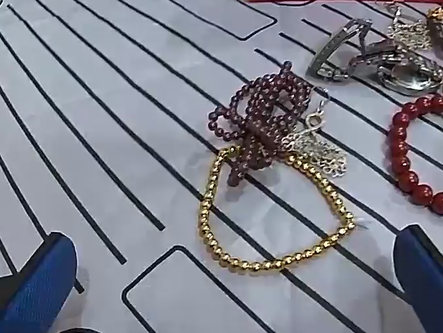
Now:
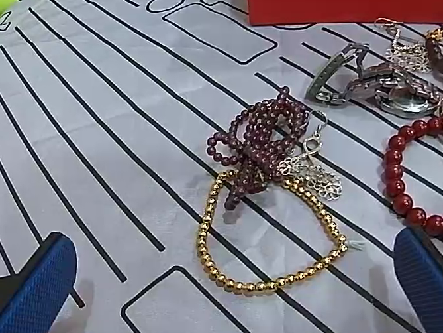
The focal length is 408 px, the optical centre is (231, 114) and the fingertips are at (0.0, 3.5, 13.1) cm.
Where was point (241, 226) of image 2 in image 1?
[244, 203]
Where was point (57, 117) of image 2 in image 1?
[51, 94]
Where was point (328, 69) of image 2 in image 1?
[330, 45]
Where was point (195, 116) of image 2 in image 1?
[195, 92]
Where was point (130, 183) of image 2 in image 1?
[128, 161]
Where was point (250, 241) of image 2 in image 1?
[254, 219]
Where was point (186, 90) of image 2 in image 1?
[184, 66]
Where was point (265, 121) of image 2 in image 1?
[267, 96]
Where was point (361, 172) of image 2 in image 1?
[365, 148]
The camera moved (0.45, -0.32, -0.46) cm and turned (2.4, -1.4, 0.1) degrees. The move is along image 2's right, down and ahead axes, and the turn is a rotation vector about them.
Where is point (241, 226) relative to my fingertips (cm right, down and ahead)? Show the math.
Same point in image 1: (244, 203)
Lens distortion: small
Corrected for the turn = (244, 203) rotated by (-2.4, 1.4, -0.1) degrees = (254, 221)
Disparity in x = 254 - 241 = 13 px
Pixels from centre = 254 - 231 = 23 px
Depth = (focal length × move right - pixels from centre × move ahead) / disparity = (408 × 0.45 - 23 × (-0.46)) / 13 = (183.6 - (-10.58)) / 13 = 194.18 / 13 = 14.9 cm
Right of the camera = (x - centre x) × depth / focal length = (241 - 231) × 14.9 / 408 = 0.4 cm
Down from the camera = (y - centre y) × depth / focal length = (226 - 114) × 14.9 / 408 = 4.1 cm
From the fingertips = (right, down, depth) - fingertips = (0.4, 4.1, 14.9) - (0.0, 3.5, 13.1) = (0.4, 0.6, 1.8) cm
Between the fingers? no
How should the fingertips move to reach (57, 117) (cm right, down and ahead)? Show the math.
Same point in image 1: (51, 94)
Lens distortion: too large to triangulate
Depth by eye ≈ 20.2 cm
Right of the camera ≈ -9.2 cm
Down from the camera ≈ 0.1 cm
From the fingertips = (right, down, depth) - fingertips = (-9.2, 0.1, 20.2) - (0.0, 3.5, 13.1) = (-9.2, -3.4, 7.1) cm
Between the fingers? no
